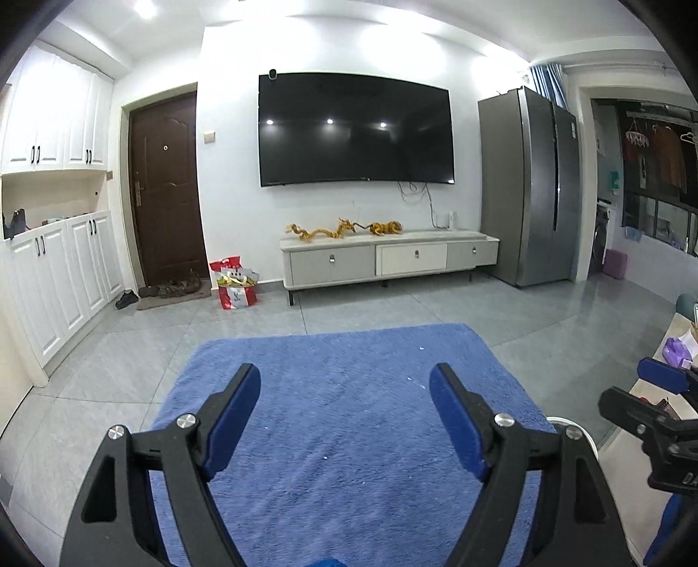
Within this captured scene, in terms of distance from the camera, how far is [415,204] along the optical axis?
207.2cm

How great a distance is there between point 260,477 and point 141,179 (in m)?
2.91

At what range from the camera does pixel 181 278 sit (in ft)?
7.35

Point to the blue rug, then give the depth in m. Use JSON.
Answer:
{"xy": [349, 393], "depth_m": 0.392}

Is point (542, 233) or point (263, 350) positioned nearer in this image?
point (263, 350)

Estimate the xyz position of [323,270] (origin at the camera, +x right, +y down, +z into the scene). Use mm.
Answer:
(-147, -158, 1797)

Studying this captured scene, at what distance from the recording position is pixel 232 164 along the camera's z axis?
1.65 metres

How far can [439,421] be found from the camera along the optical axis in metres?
0.33

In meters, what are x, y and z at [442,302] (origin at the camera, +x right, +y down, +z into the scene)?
(0.685, 0.059, 1.797)

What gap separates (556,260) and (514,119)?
1.33 meters

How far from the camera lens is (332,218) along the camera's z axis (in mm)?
1952

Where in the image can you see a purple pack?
(676, 351)

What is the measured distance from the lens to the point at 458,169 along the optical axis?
2048 mm

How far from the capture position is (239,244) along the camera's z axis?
186.1 cm

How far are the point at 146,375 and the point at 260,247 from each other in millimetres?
1207

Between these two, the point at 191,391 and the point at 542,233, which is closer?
the point at 191,391

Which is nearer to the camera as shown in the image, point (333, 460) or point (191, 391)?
point (333, 460)

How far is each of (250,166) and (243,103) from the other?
1.695ft

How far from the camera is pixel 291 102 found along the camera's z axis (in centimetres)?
151.1
